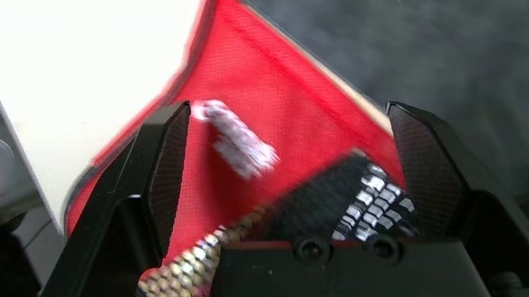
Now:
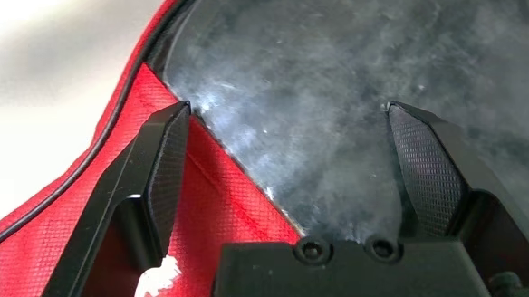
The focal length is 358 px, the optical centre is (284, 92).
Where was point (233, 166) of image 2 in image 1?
[313, 69]
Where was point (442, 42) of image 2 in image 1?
out of view
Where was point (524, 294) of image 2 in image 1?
on the gripper
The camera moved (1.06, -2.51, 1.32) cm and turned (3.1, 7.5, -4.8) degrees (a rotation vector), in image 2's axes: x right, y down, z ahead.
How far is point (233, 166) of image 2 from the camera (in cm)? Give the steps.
Match in image 1: (313, 69)
Lens distortion: small
With the camera's turn undone = (313, 69) rotated by (-3.1, -7.5, 4.8) degrees = (267, 89)
Parallax in y = 89 - 166 = -77 px
Pixels from centre = 89 - 92 = -3 px
Depth = (focal length * move down - pixels from centre * move ahead) / parallax = (358 * (-2.51) - (-3) * 1.32) / (-77) = (-898.58 - (-3.96)) / (-77) = -894.62 / (-77) = 11.6 cm
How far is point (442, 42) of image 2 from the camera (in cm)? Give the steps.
Match in image 1: out of view, so can't triangulate
Depth by eye ~ 13.9 cm
